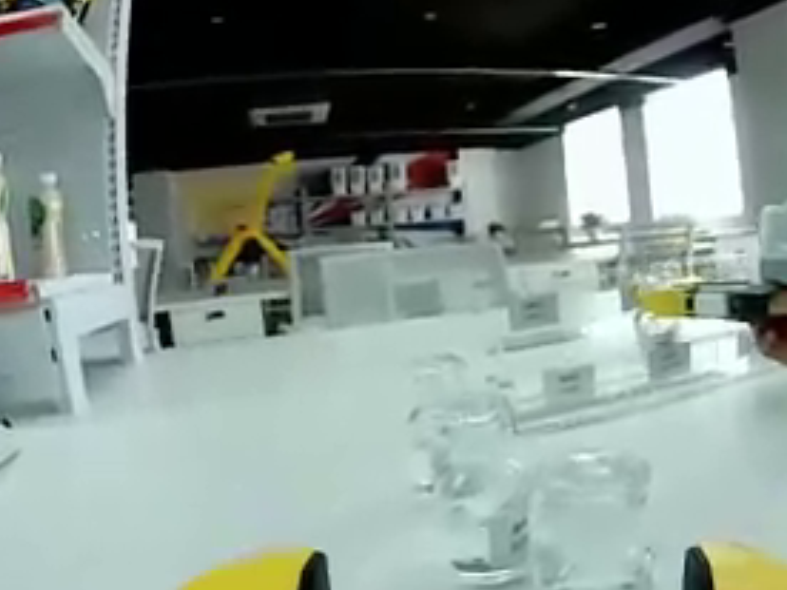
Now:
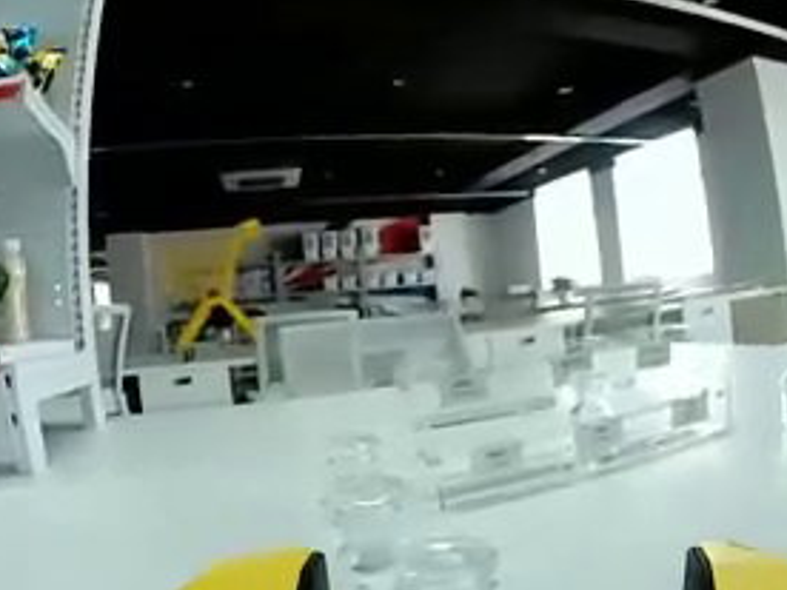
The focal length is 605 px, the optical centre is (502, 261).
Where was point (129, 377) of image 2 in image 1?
[161, 313]
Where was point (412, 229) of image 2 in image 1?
[439, 164]
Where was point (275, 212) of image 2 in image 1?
[304, 147]
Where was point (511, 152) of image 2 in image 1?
[542, 87]
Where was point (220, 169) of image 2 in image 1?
[249, 105]
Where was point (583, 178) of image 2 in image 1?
[613, 115]
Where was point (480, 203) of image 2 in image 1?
[509, 139]
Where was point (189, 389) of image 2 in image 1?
[222, 323]
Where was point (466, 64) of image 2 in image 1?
out of view
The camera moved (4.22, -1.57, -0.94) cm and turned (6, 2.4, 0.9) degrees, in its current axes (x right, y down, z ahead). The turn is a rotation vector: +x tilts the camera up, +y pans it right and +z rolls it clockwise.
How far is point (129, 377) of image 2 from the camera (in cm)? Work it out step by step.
Match in image 1: (161, 313)
Lens distortion: too large to triangulate
Depth ≈ 211.4 cm
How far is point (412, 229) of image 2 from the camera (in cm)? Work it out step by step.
Match in image 1: (439, 164)
Lens distortion: small
Without the rotation = (439, 164) rotated by (-6, -2.4, -0.9) degrees = (413, 229)
Disparity in x = 413 - 412 = 1 px, too small to triangulate
Depth ≈ 597.0 cm
